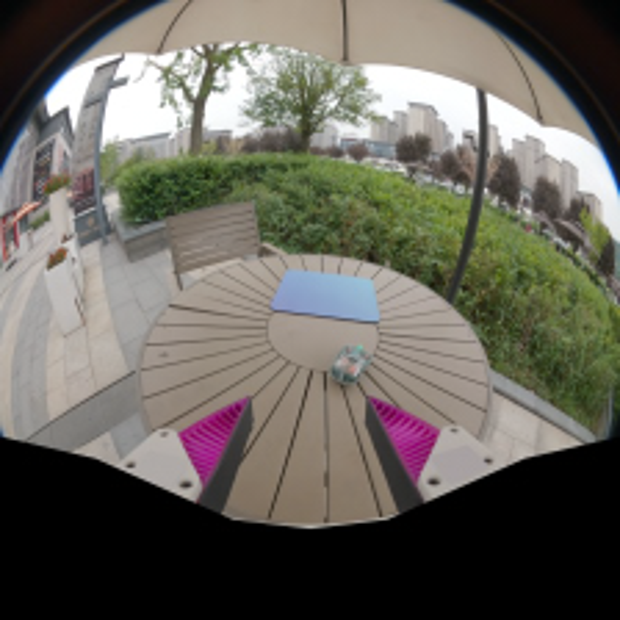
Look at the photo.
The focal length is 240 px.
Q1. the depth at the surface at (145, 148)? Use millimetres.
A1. Approx. 3502 mm

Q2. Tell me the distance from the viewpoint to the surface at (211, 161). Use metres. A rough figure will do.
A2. Approx. 2.89 m

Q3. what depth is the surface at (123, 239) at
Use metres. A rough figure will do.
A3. Approx. 2.27 m

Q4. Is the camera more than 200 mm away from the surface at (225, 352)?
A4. Yes

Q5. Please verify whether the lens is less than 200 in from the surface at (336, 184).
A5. Yes

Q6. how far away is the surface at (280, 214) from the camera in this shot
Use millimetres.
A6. Approx. 2509 mm

